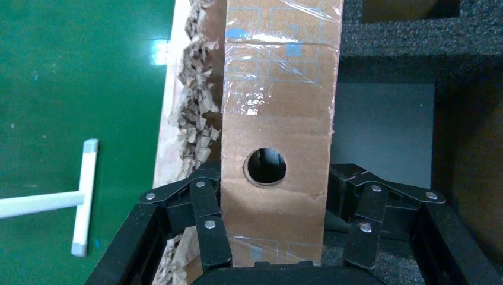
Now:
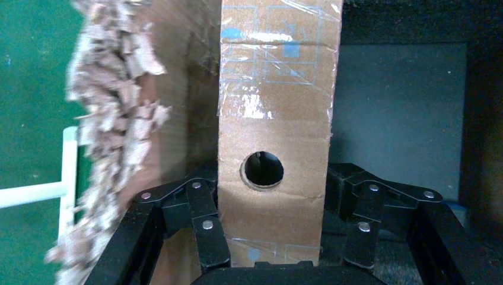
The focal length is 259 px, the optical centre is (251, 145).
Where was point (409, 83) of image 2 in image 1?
[388, 113]
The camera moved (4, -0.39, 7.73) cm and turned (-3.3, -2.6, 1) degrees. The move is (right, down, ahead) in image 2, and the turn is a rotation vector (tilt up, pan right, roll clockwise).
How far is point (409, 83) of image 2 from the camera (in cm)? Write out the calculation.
Match in image 1: (388, 113)
Lens distortion: small
With the camera's turn undone = (388, 113) rotated by (3.3, 2.6, -1) degrees = (404, 94)
Disparity in y = 94 − 83 = 11 px
Pixels from centre = 94 − 145 = -51 px
Depth = (focal length × move down − pixels from centre × move ahead) ÷ disparity = (259 × (-0.39) − (-51) × 7.73) ÷ 11 = (-101.01 − (-394.23)) ÷ 11 = 293.22 ÷ 11 = 26.7 cm
